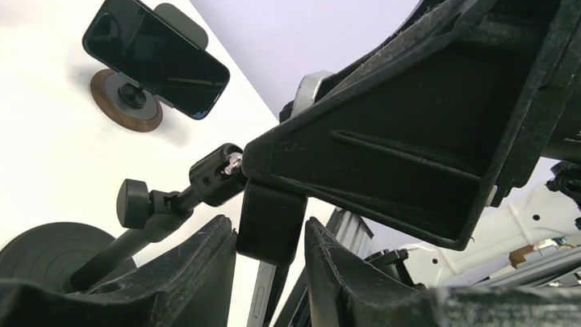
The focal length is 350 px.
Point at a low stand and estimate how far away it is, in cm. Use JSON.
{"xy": [128, 105], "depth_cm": 42.5}
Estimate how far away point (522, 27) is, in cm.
9.1
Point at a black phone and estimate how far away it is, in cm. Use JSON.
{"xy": [131, 40], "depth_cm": 36.3}
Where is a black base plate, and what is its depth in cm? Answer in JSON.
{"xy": [52, 249], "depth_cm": 27.3}
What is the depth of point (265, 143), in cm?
12.7
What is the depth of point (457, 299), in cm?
3.2
